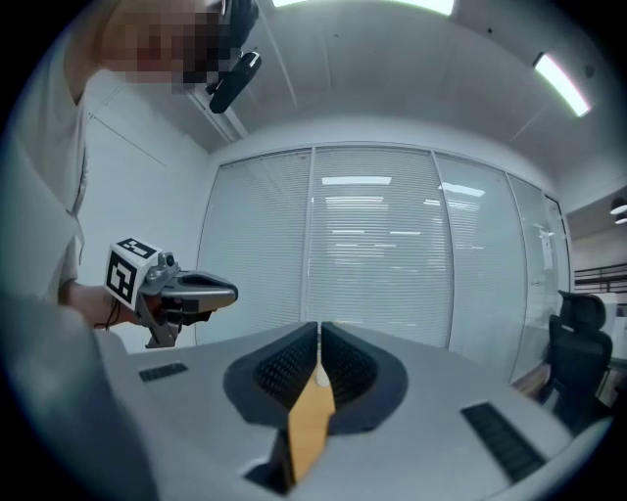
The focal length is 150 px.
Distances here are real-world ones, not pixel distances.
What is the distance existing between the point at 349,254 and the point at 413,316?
0.63 m

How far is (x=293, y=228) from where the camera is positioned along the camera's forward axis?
109.9 cm

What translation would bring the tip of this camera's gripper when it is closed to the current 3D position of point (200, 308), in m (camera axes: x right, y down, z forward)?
(-0.151, 0.027, 0.053)

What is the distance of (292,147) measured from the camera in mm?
1221

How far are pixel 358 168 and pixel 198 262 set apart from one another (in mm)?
1680

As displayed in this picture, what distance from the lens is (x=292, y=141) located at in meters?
1.25

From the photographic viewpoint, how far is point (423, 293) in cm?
87.9

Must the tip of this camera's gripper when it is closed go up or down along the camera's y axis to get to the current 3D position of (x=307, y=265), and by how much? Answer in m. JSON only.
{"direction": "down", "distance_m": 0.066}

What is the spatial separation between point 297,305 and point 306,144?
139.3cm

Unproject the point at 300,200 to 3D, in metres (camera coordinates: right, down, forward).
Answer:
(-0.140, -0.388, 1.135)

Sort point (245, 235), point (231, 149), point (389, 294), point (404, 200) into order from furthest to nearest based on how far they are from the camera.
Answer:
point (231, 149)
point (245, 235)
point (404, 200)
point (389, 294)

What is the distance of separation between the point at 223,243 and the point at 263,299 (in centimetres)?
61.8

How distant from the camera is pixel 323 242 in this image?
3.446ft

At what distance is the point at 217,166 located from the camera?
1369mm

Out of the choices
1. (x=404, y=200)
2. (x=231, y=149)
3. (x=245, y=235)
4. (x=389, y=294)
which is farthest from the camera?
(x=231, y=149)

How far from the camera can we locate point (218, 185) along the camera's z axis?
51.89 inches

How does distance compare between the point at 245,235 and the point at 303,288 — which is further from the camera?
the point at 245,235

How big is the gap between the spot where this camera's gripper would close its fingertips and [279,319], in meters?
1.03

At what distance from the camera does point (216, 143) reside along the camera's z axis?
1497mm

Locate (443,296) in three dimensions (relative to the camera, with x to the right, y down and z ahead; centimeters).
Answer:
(90.0, 33.9, 84.7)

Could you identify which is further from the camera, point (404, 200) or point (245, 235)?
point (245, 235)

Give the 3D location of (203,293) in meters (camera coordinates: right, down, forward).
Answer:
(-0.149, 0.058, 0.160)

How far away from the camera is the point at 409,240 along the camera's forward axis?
958 millimetres

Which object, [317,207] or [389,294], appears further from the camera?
[317,207]

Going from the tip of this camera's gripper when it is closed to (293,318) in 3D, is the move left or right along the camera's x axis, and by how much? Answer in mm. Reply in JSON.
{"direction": "left", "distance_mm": 166}

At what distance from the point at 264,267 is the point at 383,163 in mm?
1294

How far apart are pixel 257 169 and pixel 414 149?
1.49m
